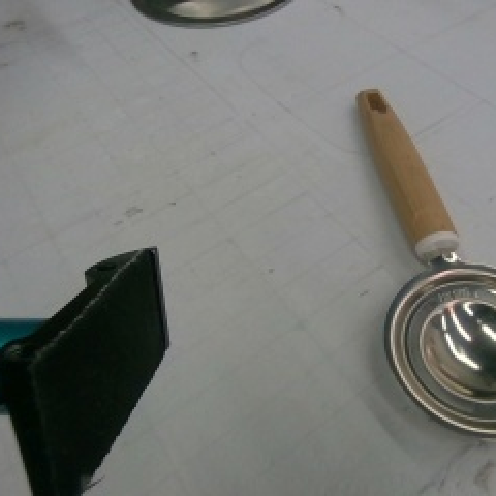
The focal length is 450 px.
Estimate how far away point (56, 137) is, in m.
0.27
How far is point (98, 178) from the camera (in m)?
0.25
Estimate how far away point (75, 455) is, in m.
0.06
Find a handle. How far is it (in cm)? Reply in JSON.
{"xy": [420, 211], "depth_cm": 20.5}
